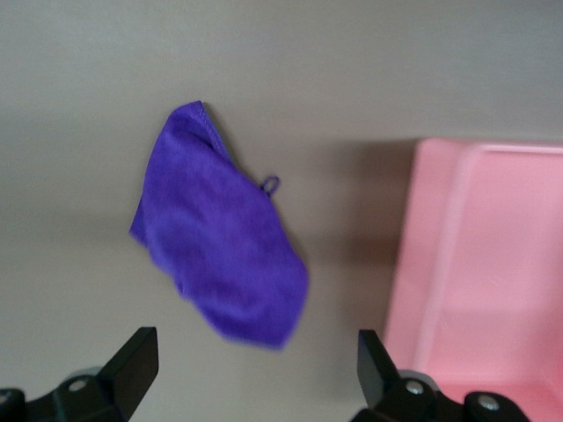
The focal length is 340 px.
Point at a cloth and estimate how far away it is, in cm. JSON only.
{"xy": [208, 226], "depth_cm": 32.8}
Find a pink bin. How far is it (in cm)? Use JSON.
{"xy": [476, 316], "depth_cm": 38.9}
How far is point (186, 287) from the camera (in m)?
0.346
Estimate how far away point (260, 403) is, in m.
0.432
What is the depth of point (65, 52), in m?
0.286
